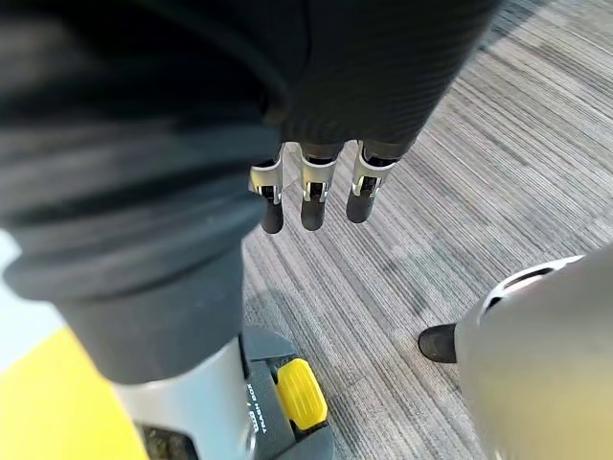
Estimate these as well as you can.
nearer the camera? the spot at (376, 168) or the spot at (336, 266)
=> The nearer one is the spot at (376, 168).
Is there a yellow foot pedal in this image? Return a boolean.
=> true
